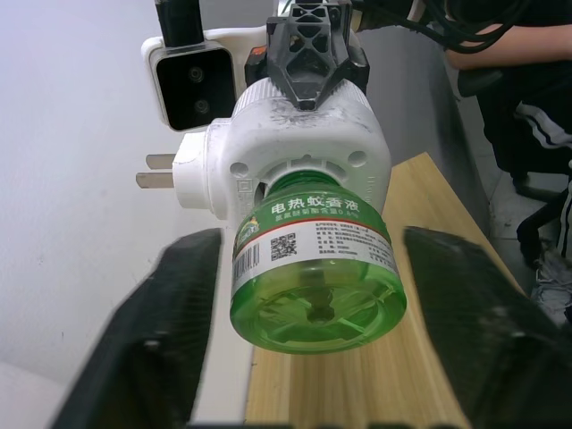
the spot at [535, 110] distance from viewpoint:
83.6 centimeters
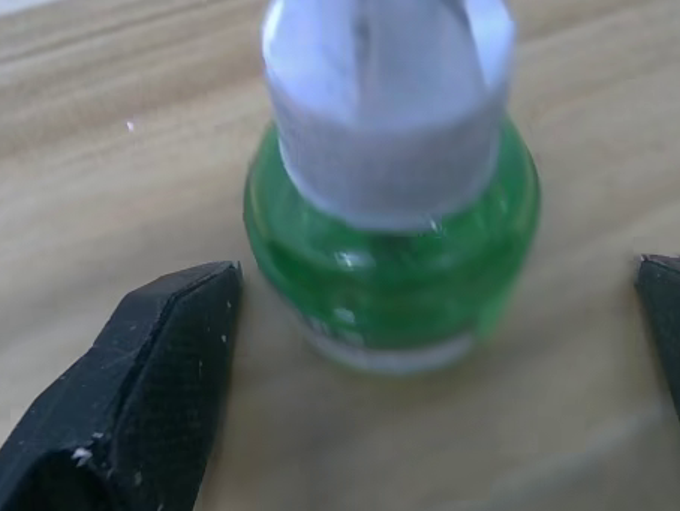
the spot at [529, 469] distance from viewpoint:
9.7 centimeters
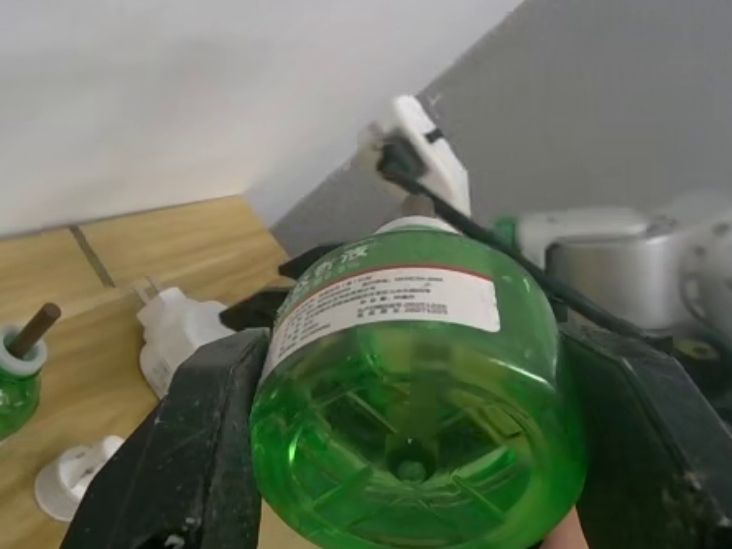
the spot at [245, 36] distance from viewpoint:
33.8 centimeters
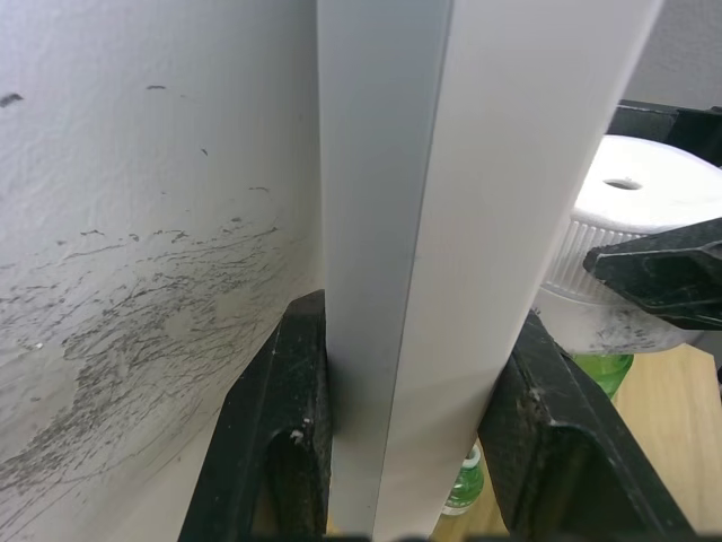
the spot at [137, 106] distance from viewpoint:
9.1 centimeters
